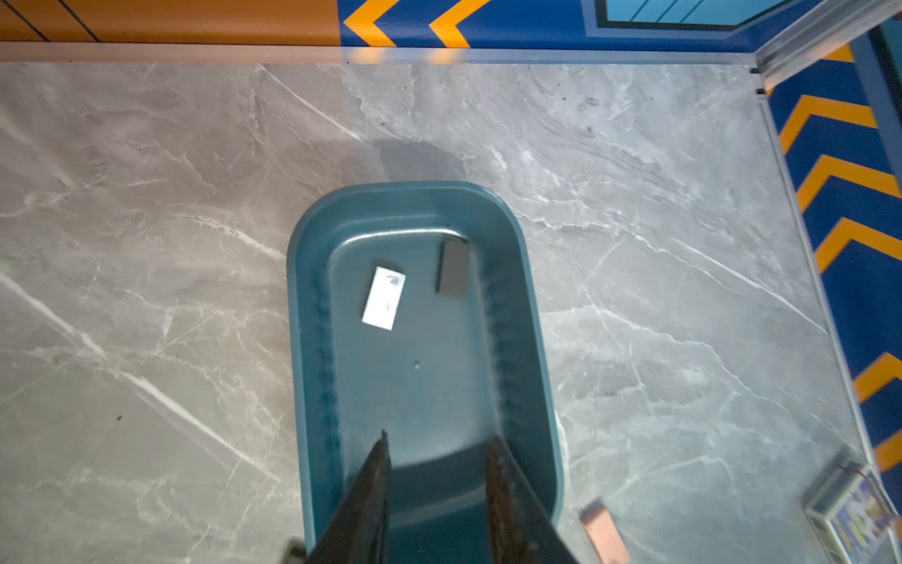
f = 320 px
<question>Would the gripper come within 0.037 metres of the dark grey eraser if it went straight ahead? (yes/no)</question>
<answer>Yes</answer>
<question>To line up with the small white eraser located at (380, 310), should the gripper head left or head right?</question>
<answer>Left</answer>
